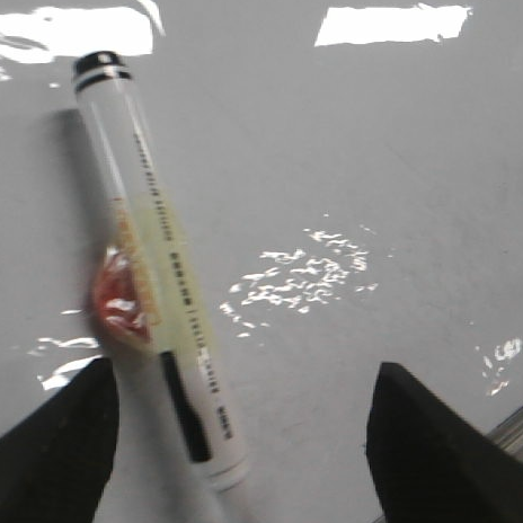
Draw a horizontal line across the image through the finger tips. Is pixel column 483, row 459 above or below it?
Below.
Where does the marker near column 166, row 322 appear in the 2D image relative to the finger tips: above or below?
Above.
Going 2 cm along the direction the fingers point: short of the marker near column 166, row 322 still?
yes
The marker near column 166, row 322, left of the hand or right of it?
Left.
